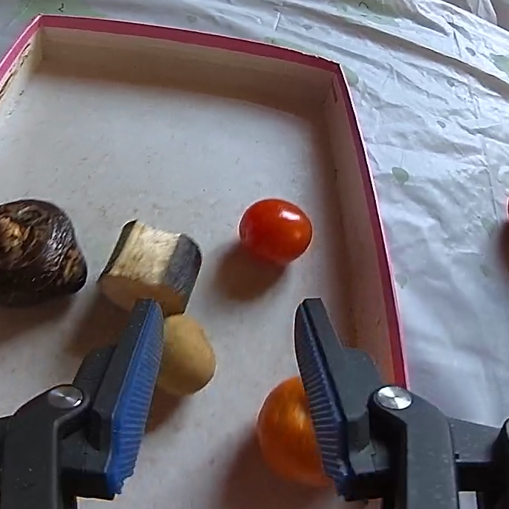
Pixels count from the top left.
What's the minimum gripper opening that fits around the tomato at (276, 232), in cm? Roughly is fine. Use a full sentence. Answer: The tomato at (276, 232) is roughly 3 cm across.
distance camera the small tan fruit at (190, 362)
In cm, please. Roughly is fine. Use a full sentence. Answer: The z-distance from the camera to the small tan fruit at (190, 362) is 14 cm.
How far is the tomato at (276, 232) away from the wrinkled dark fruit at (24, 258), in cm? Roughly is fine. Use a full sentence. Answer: The segment joining the tomato at (276, 232) and the wrinkled dark fruit at (24, 258) has a length of 10 cm.
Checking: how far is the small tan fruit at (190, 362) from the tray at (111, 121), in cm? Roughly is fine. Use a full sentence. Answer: The tray at (111, 121) lies at a distance from the small tan fruit at (190, 362) of about 14 cm.
